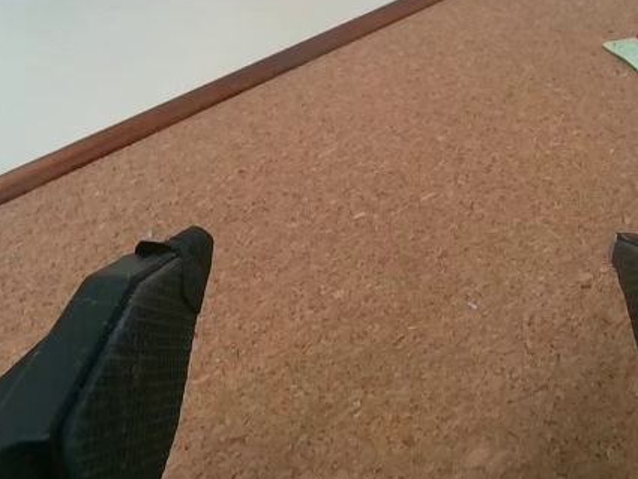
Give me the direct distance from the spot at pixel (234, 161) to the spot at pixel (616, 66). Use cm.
17.3 cm.
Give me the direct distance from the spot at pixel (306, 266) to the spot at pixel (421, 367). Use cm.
5.2 cm.
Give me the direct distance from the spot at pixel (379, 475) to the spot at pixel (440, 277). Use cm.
6.3 cm.
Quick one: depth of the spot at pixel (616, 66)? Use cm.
25.1 cm.
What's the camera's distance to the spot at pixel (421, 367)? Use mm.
160 mm.
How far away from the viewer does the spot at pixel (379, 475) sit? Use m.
0.141 m.
